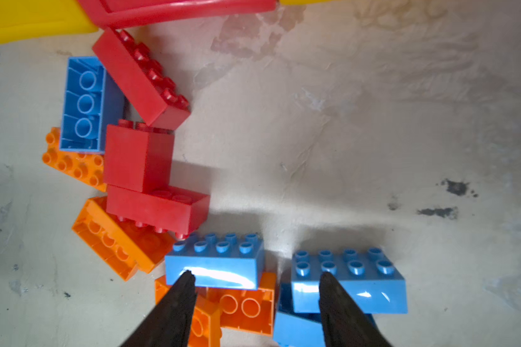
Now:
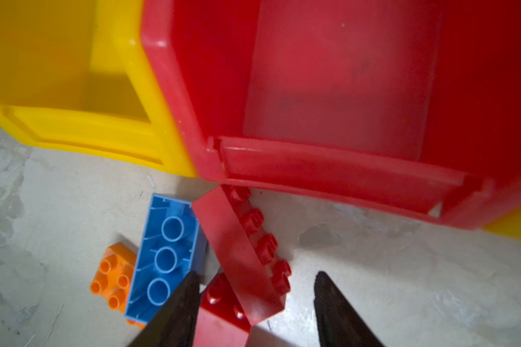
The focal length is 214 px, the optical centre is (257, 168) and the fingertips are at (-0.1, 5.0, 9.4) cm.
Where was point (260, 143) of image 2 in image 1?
out of view
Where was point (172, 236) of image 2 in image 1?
[88, 86]
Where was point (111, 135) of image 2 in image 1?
[22, 5]
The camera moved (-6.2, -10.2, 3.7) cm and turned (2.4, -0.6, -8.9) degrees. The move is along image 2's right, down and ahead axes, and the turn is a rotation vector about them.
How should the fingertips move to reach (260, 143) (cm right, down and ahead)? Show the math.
Match in image 1: out of view, so can't triangulate
Estimated depth: about 8.7 cm
Right of the camera = (x - centre x) * depth / focal length = (260 - 257) * 8.7 / 214 = 0.1 cm
Down from the camera = (y - centre y) * depth / focal length = (143 - 168) * 8.7 / 214 = -1.0 cm
From the fingertips = (right, down, depth) - fingertips = (0.1, -1.0, 8.7) - (-0.1, 5.0, 9.4) = (0.2, -6.0, -0.7) cm
Would the fingertips close on that exact spot? no
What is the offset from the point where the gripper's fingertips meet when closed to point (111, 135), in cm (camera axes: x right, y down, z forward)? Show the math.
Match in image 1: (22, 5)
Lens distortion: small
Corrected for the turn = (22, 5) rotated by (-2.4, 0.6, 8.9) degrees = (61, -12)
Shift in y = -12 - 135 = -147 px
Pixels from centre = -12 - 168 = -180 px
Depth = (focal length * move down - pixels from centre * move ahead) / shift = (214 * (-10.2) - (-180) * 3.7) / (-147) = (-2182.8 - (-666)) / (-147) = -1516.8 / (-147) = 10.3 cm
Right of the camera = (x - centre x) * depth / focal length = (111 - 257) * 10.3 / 214 = -7.0 cm
Down from the camera = (y - centre y) * depth / focal length = (135 - 168) * 10.3 / 214 = -1.6 cm
From the fingertips = (right, down, depth) - fingertips = (-7.0, -1.6, 10.3) - (-0.1, 5.0, 9.4) = (-6.9, -6.6, 0.9) cm
Would the fingertips close on that exact spot? no
